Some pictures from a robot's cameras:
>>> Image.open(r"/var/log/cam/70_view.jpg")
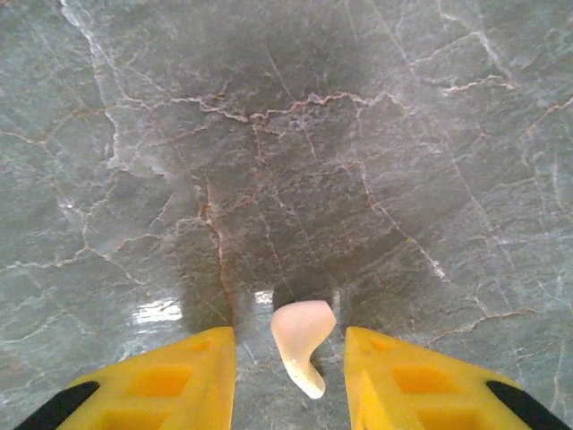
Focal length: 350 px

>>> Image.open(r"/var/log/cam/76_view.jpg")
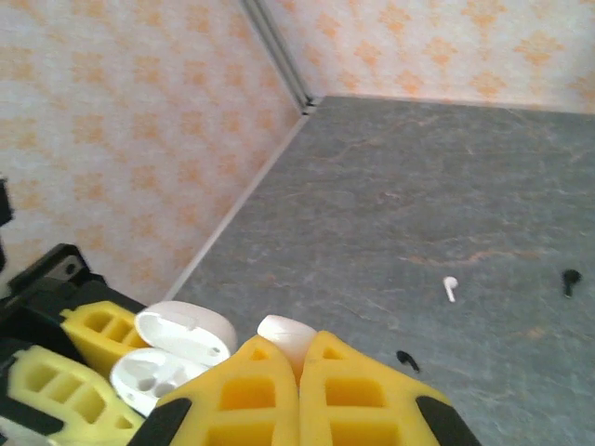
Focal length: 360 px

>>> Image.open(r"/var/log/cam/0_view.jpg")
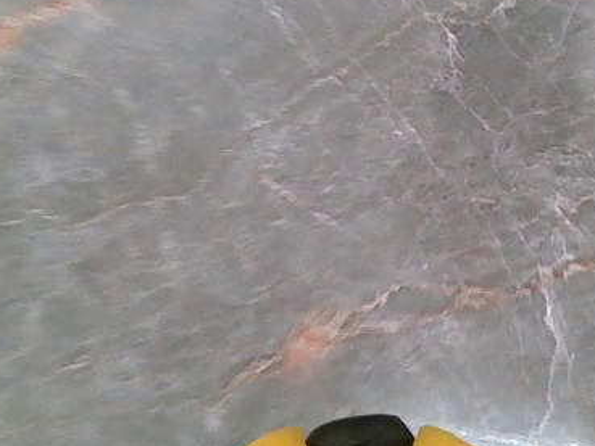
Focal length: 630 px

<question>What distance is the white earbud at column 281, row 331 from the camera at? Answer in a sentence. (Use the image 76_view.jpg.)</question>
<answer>The white earbud at column 281, row 331 appears at a camera distance of 0.088 meters.</answer>
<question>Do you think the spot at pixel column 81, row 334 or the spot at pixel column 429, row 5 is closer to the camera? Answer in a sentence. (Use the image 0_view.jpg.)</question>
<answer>Weighing the spot at pixel column 81, row 334 against the spot at pixel column 429, row 5 for camera distance, the nearer is the spot at pixel column 429, row 5.</answer>
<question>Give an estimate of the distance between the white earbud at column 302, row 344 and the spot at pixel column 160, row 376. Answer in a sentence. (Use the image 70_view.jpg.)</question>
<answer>The direct distance between the white earbud at column 302, row 344 and the spot at pixel column 160, row 376 works out to 0.036 meters.</answer>
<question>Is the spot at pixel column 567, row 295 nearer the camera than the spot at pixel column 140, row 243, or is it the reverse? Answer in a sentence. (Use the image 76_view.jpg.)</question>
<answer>In the comparison between the spot at pixel column 567, row 295 and the spot at pixel column 140, row 243, the closer to the camera is the spot at pixel column 567, row 295.</answer>
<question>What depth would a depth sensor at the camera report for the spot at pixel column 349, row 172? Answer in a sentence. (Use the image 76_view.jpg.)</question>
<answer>The distance between the camera and the spot at pixel column 349, row 172 comes out to 0.671 meters.</answer>
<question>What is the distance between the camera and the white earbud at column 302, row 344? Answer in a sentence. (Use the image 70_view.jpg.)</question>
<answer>Measured from the camera, the white earbud at column 302, row 344 is 0.092 meters away.</answer>
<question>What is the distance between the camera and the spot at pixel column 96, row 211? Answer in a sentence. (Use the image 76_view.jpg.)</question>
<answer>The distance between the camera and the spot at pixel column 96, row 211 comes out to 0.634 meters.</answer>
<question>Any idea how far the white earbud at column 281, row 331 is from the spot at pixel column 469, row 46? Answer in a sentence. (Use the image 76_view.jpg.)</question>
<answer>The Euclidean distance from the white earbud at column 281, row 331 to the spot at pixel column 469, row 46 measures 0.620 meters.</answer>
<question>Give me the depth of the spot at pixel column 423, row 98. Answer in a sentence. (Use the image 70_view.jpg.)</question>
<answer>Looking through the camera, the spot at pixel column 423, row 98 is about 0.076 meters away.</answer>
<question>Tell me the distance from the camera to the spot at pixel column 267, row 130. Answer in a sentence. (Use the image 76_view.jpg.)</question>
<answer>The spot at pixel column 267, row 130 has a depth from the camera of 0.863 meters.</answer>
